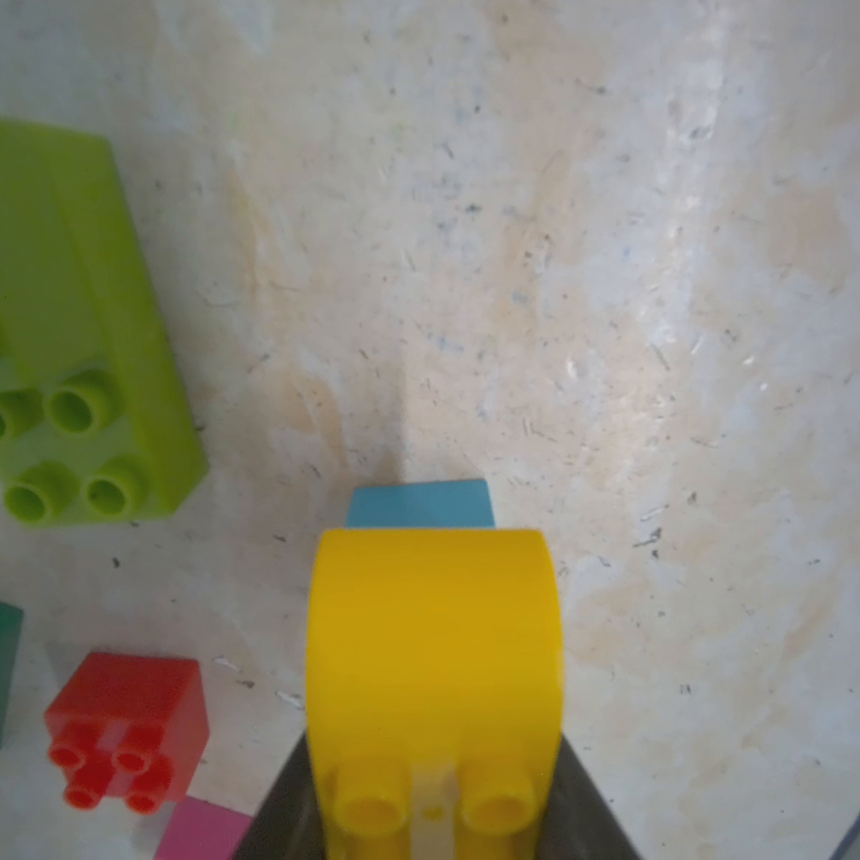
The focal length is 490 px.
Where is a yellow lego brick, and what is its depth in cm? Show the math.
Location: (432, 679)
Edges: (307, 694), (561, 694)
Apparent span = 561 - 307 = 254 px
Real span ≈ 3.3 cm
Distance = focal length · real span / apparent span = 490 · 3.3 / 254 = 6.4 cm
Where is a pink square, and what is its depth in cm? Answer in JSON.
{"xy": [199, 815], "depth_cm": 16.1}
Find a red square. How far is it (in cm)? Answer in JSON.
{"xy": [126, 718], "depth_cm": 12.3}
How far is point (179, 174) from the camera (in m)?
0.087
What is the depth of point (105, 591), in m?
0.127
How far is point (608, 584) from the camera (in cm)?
12.6
